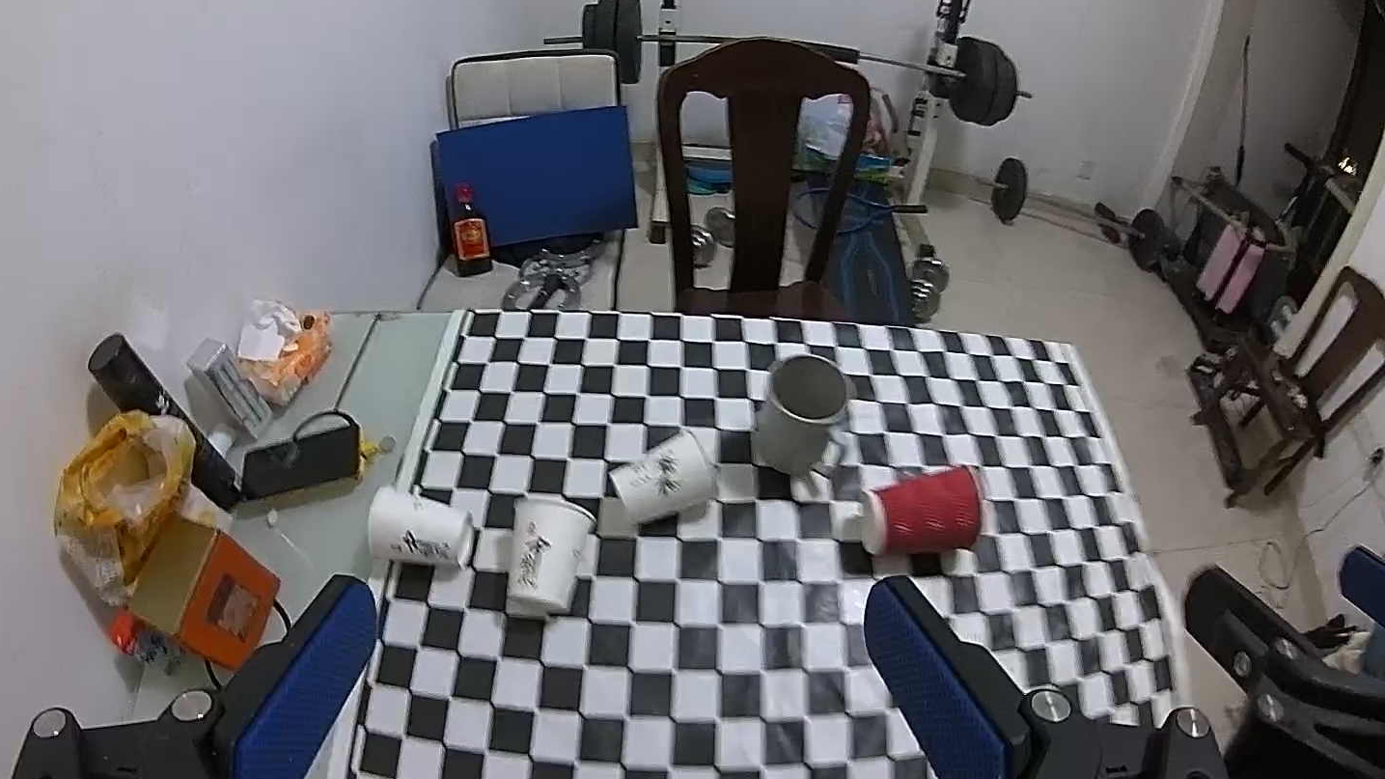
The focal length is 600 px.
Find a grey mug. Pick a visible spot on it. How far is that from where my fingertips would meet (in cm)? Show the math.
Where the fingertips would meet: pixel (615, 560), depth ≈ 13.1 cm
Grey mug: pixel (818, 389), depth ≈ 56.9 cm
Ahead = object depth - fingertip depth = 56.9 - 13.1 = 43.8 cm
Right of the fingertips ≈ 20.1 cm
Down from the fingertips ≈ -5.1 cm
Straight-line distance = √(ahead² + right² + down²) = √(43.8² + 20.1² + (-5.1)²) = 48.5 cm
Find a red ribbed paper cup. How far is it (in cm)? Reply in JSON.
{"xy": [931, 511], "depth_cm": 48.1}
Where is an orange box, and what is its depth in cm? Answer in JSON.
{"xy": [203, 589], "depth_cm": 41.4}
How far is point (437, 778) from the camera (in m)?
0.42
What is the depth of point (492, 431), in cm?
64.3
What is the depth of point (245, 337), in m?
0.64
